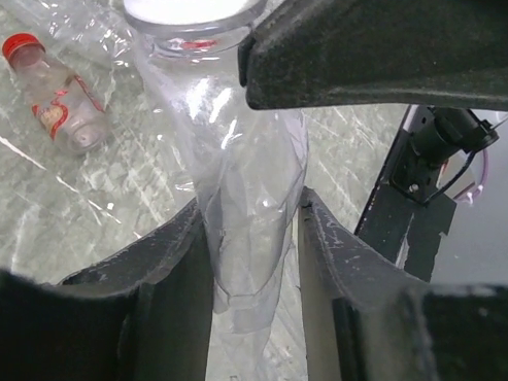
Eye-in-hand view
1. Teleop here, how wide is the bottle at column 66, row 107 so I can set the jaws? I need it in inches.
Around 2.2 inches across.
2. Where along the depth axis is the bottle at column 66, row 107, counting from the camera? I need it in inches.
Its depth is about 17.8 inches.
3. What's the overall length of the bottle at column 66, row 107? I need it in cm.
Around 15.8 centimeters long.
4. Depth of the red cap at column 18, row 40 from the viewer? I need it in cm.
Its depth is about 48.4 centimeters.
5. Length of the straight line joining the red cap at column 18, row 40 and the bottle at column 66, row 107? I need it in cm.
It comes to 10.8 centimeters.
